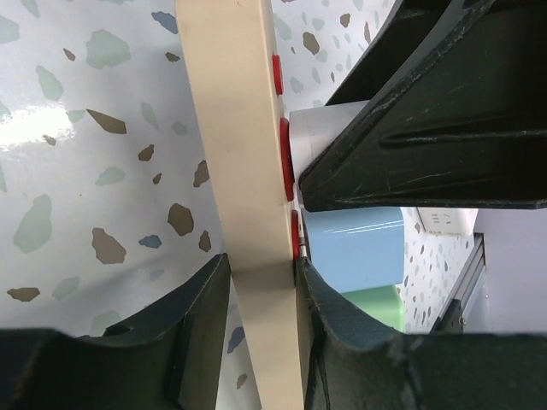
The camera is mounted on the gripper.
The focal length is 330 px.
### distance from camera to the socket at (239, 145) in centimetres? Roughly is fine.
12 centimetres

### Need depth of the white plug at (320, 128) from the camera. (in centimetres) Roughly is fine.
13 centimetres

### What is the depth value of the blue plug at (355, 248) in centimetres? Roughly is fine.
14 centimetres

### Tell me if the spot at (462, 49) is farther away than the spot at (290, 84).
No

